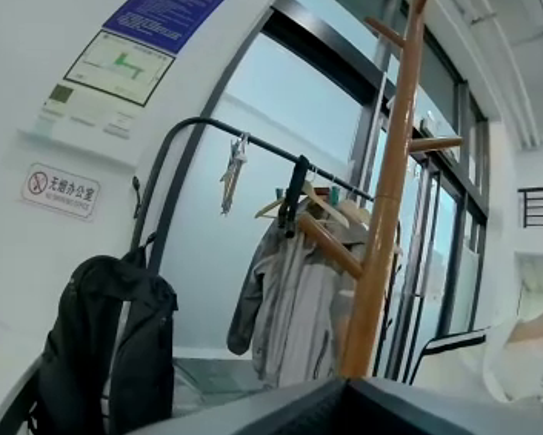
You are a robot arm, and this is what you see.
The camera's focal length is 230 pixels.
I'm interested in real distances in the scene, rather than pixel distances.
measured distance pixel (511, 394) to pixel (466, 106): 379 cm
line length pixel (474, 234) to pixel (188, 225): 338 cm
nearer the camera, pixel (416, 162) or pixel (466, 106): pixel (416, 162)
relative depth pixel (536, 246) wrt pixel (511, 394): 218 cm
pixel (188, 225) z-depth: 103 cm
